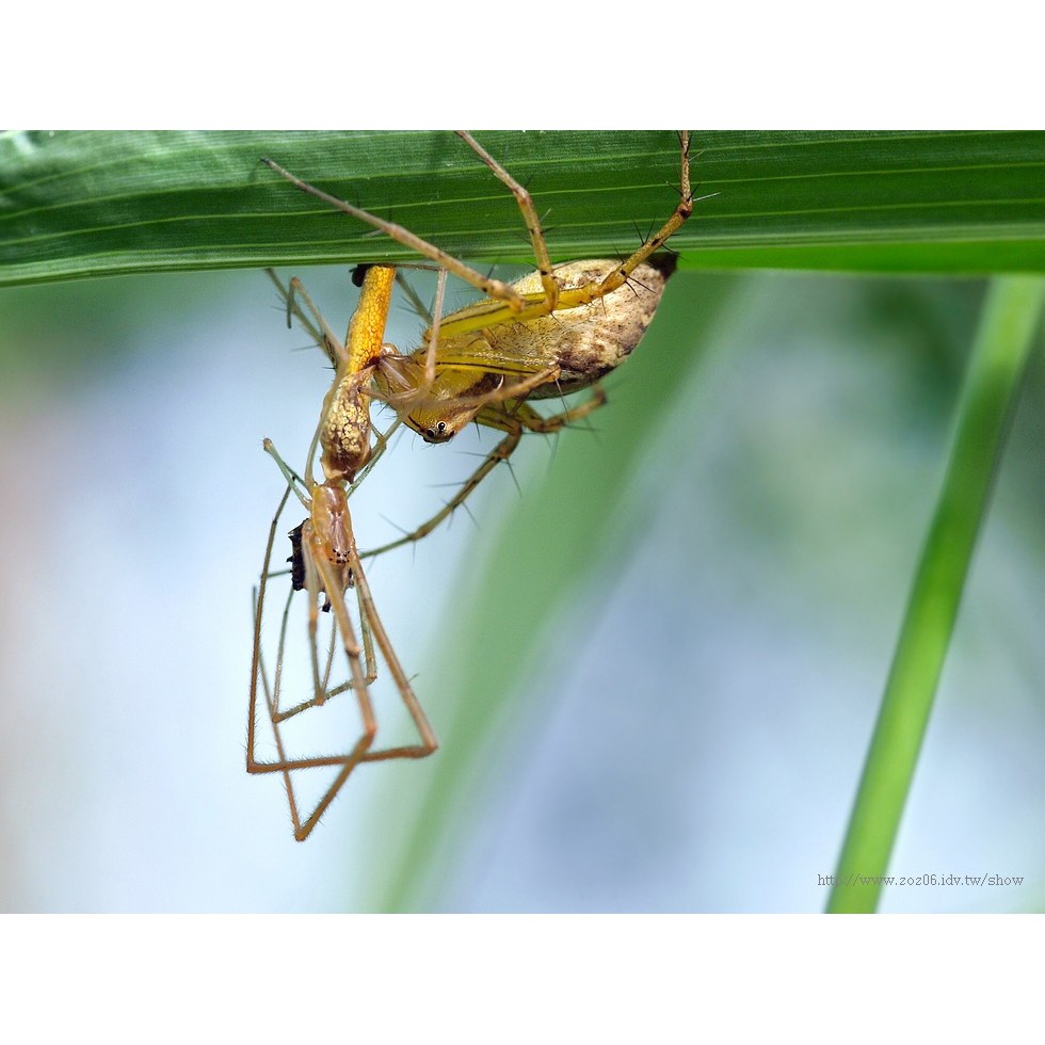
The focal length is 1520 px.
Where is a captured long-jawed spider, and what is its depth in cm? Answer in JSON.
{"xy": [332, 577], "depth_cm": 5.0}
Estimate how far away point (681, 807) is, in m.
0.07
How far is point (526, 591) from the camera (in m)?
0.06
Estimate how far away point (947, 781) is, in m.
0.06
